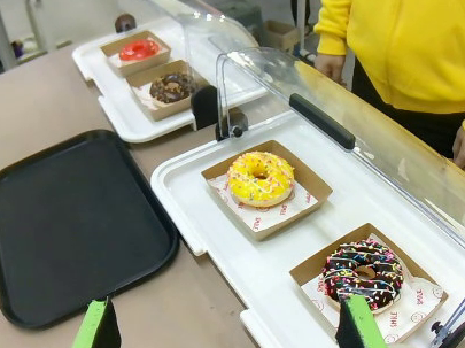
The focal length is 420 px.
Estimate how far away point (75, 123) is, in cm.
75.0
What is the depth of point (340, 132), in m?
0.379
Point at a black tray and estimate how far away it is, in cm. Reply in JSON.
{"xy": [78, 227], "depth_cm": 56.5}
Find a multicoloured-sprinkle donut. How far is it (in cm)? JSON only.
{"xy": [364, 268], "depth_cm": 45.0}
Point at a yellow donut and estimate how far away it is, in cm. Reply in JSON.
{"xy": [260, 176], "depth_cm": 58.4}
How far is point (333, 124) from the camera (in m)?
0.386
